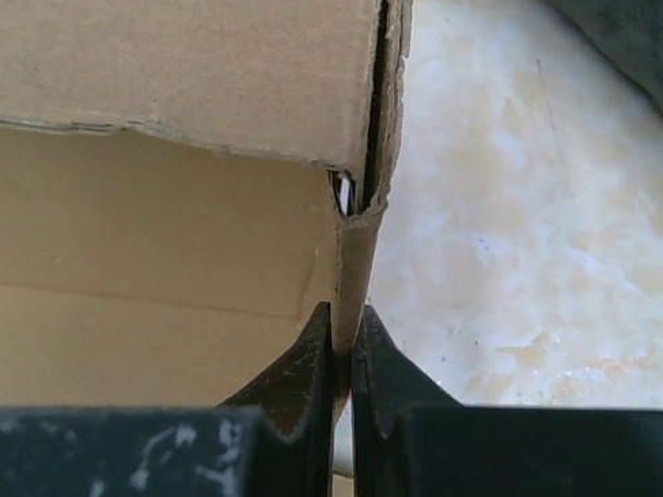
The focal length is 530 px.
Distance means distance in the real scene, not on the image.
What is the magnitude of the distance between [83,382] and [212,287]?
7.3 centimetres

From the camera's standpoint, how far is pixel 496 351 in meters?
0.25

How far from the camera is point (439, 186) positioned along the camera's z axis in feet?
0.90

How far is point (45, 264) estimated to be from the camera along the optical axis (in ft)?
0.74

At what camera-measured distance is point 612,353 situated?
0.25 m

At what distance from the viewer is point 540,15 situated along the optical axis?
308mm

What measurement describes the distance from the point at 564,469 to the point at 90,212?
0.663 feet

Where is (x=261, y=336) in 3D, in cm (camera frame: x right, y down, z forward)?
(-3.0, 3.8, 23.1)

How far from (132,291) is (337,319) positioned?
0.15 m

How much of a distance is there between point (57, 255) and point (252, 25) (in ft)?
0.55

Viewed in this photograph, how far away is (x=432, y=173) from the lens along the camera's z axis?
276 mm

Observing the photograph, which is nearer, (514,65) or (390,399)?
(390,399)

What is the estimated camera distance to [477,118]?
0.29m

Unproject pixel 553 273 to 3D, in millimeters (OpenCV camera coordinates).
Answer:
(112, 13, 264)

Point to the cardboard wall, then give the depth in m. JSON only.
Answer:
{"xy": [140, 57], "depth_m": 0.088}

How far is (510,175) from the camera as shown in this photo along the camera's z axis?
0.28 metres

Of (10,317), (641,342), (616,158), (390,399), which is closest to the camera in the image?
(390,399)

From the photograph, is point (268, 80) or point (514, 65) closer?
point (268, 80)
